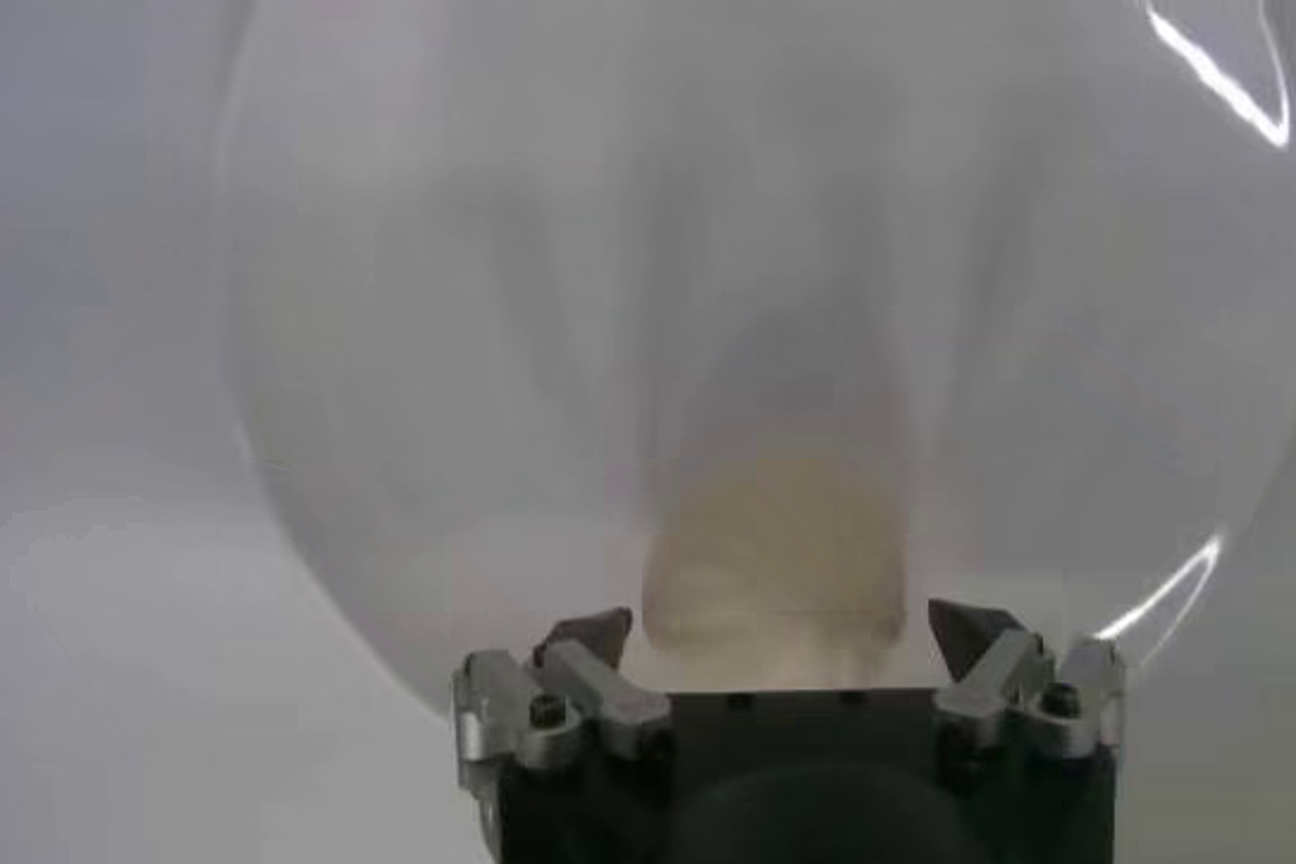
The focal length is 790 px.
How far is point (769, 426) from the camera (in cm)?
24.8
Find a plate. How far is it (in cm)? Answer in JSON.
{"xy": [473, 361], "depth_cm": 23.3}
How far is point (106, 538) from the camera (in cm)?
23.3
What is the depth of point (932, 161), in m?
0.243
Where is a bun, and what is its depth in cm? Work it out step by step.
Pixel: (779, 569)
Endpoints: (645, 574), (903, 574)
Apparent size = 903 - 645 = 258 px
Real size ≈ 8.2 cm
Distance from the camera = focal length × real size / apparent size = 790 × 8.2 / 258 = 25.1 cm
